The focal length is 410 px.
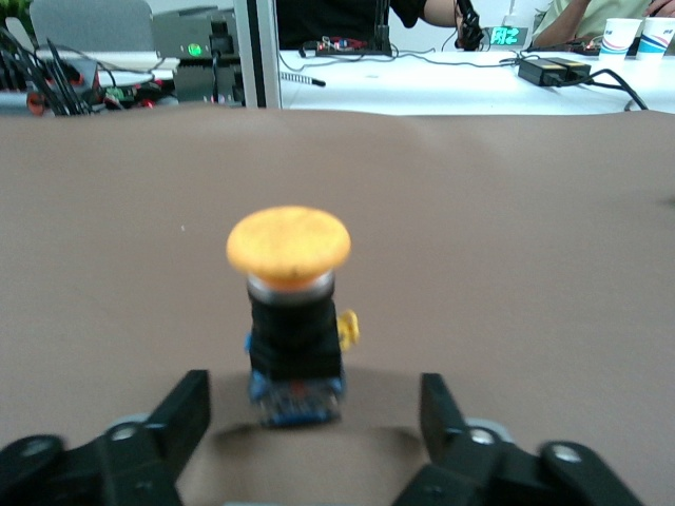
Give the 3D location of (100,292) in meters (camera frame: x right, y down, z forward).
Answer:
(-0.132, 0.019, 0.224)

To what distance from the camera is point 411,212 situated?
300mm

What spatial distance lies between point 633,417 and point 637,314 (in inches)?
2.72

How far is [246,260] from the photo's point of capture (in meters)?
0.113

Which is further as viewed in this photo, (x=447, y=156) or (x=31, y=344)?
(x=447, y=156)

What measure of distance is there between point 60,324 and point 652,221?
0.373 m

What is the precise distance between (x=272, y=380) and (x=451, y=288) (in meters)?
0.120

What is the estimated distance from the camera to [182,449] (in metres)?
0.122

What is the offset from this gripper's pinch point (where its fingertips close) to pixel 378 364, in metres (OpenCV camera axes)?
(0.027, -0.016, 0.014)

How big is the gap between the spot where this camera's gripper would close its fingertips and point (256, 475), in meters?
0.034

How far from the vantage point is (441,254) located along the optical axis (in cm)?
25.2

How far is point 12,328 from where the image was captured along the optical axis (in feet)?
0.657

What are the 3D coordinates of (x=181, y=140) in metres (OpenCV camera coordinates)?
(-0.175, -0.128, 0.447)

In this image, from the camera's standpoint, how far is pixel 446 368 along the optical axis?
0.577 ft

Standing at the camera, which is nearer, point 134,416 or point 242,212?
point 134,416

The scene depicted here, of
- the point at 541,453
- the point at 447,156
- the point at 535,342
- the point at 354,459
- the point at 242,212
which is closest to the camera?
the point at 541,453

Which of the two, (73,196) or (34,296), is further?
(73,196)

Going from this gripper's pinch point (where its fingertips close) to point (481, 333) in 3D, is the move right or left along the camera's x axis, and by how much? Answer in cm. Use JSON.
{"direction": "right", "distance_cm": 7.7}

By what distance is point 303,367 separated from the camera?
13.9 centimetres

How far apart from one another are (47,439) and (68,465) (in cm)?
1.2

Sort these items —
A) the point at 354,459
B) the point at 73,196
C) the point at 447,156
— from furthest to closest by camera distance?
1. the point at 447,156
2. the point at 73,196
3. the point at 354,459

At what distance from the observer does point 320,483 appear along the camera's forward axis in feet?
0.444

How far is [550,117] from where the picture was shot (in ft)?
1.671

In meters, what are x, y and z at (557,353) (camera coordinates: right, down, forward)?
(0.097, 0.043, 0.182)

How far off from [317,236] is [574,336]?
0.144 metres

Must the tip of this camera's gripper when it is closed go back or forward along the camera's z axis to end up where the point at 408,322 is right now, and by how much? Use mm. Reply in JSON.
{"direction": "forward", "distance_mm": 36}

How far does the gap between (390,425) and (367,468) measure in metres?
0.019
